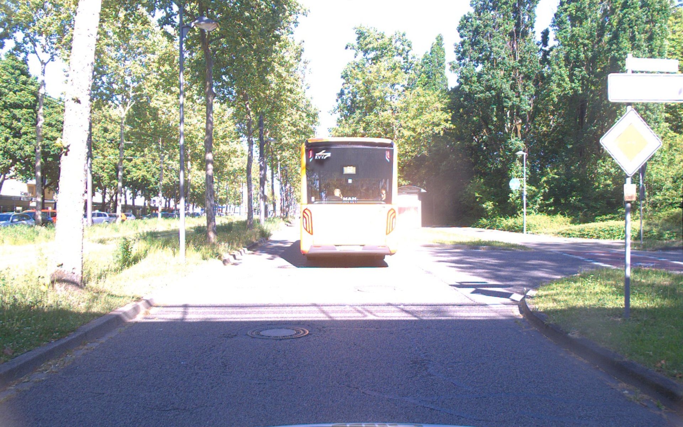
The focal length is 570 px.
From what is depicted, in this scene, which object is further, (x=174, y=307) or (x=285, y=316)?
(x=174, y=307)

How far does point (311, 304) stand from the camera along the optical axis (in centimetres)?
933

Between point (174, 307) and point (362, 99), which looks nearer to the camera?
point (174, 307)

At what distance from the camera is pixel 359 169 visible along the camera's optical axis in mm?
14422

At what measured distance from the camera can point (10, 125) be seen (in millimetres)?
50606

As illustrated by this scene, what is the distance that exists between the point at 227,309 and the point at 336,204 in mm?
6147

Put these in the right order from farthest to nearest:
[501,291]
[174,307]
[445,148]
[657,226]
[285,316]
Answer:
[445,148], [657,226], [501,291], [174,307], [285,316]

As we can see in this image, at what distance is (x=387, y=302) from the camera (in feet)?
31.7

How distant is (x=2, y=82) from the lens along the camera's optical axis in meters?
55.2

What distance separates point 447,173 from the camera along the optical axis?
171ft

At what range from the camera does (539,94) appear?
1581 inches

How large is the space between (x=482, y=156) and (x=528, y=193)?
12.6m

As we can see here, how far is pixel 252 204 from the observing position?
1286 inches

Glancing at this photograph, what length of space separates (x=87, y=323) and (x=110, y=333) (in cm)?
30

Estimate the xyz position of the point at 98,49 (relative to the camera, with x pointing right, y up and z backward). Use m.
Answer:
(-3.89, 2.39, -9.00)

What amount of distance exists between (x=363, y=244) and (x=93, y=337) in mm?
8369

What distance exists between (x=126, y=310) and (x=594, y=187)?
34115mm

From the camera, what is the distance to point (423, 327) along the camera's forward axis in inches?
298

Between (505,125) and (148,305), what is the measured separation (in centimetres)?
3291

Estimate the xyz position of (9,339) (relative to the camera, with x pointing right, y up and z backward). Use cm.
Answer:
(-355, -130, -603)

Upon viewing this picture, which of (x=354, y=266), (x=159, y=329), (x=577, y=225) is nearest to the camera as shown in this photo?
(x=159, y=329)

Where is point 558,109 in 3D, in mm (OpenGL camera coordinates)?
(16076, 7309, -43715)

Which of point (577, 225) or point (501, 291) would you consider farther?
point (577, 225)
